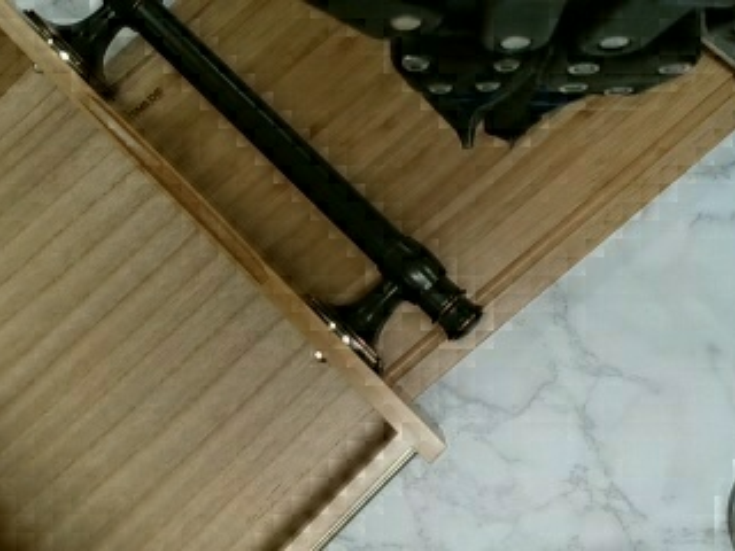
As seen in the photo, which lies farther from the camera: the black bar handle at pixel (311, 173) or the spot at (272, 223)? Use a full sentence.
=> From the camera's viewpoint, the farther of the black bar handle at pixel (311, 173) and the spot at (272, 223) is the spot at (272, 223).
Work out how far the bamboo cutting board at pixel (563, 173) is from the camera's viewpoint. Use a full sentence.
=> The bamboo cutting board at pixel (563, 173) lies at roughly 0.431 metres from the camera.
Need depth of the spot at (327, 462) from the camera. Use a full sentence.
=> Relative to the camera, the spot at (327, 462) sits at a depth of 0.420 metres.
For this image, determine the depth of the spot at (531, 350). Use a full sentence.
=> The estimated depth of the spot at (531, 350) from the camera is 0.442 metres.
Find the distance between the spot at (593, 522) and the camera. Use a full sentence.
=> Measured from the camera, the spot at (593, 522) is 0.428 metres away.
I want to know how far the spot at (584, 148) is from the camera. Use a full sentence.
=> From the lens, the spot at (584, 148) is about 0.432 metres away.
